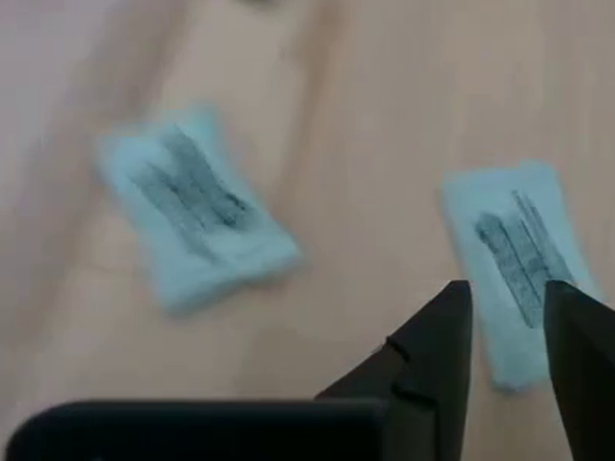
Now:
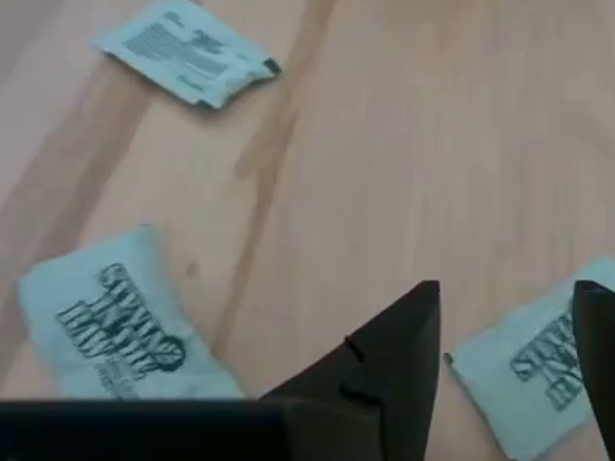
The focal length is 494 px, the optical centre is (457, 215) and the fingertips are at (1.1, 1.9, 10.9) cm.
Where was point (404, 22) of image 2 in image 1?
out of view
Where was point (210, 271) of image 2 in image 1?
[266, 147]
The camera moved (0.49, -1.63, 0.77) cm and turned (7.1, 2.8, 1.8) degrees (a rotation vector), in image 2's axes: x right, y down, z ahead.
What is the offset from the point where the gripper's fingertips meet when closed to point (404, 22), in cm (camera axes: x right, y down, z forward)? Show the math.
Match in image 1: out of view, so can't triangulate
Depth by eye ≈ 19.6 cm
Right of the camera = (x - centre x) · depth / focal length = (404 - 457) · 19.6 / 494 = -2.1 cm
Down from the camera = (y - centre y) · depth / focal length = (22 - 215) · 19.6 / 494 = -7.7 cm
Offset = (right, down, depth) - fingertips = (-2.1, -7.7, 19.6) - (1.1, 1.9, 10.9) = (-3.2, -9.6, 8.7) cm
Between the fingers? no
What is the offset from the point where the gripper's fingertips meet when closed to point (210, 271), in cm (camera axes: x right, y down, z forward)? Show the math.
Match in image 1: (266, 147)
Lens distortion: small
Without the rotation = (266, 147) rotated by (-7.1, -2.8, -1.8) degrees = (238, 214)
Shift in y = 214 - 271 = -57 px
Pixels from centre = 214 - 215 = -1 px
Depth = (focal length · move down - pixels from centre · move ahead) / shift = (494 · (-1.63) - (-1) · 0.77) / (-57) = (-805.22 - (-0.77)) / (-57) = -804.45 / (-57) = 14.1 cm
Right of the camera = (x - centre x) · depth / focal length = (210 - 457) · 14.1 / 494 = -7.0 cm
Down from the camera = (y - centre y) · depth / focal length = (271 - 215) · 14.1 / 494 = 1.6 cm
Offset = (right, down, depth) - fingertips = (-7.0, 1.6, 14.1) - (1.1, 1.9, 10.9) = (-8.1, -0.3, 3.2) cm
Between the fingers? no
